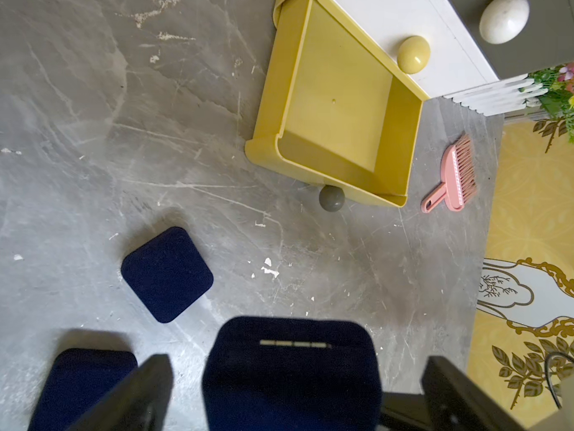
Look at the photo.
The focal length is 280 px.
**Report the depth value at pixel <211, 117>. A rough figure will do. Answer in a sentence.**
The camera sees pixel <211, 117> at a depth of 26 cm.

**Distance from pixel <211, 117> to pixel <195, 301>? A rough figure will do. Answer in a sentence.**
In the real scene, pixel <195, 301> and pixel <211, 117> are separated by 16 cm, point to point.

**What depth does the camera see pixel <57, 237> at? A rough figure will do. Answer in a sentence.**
The distance between the camera and pixel <57, 237> comes out to 20 cm.

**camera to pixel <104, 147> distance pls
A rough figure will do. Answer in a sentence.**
The depth at pixel <104, 147> is 21 cm.

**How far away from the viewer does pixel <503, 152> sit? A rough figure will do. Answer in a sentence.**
The estimated depth of pixel <503, 152> from the camera is 72 cm.

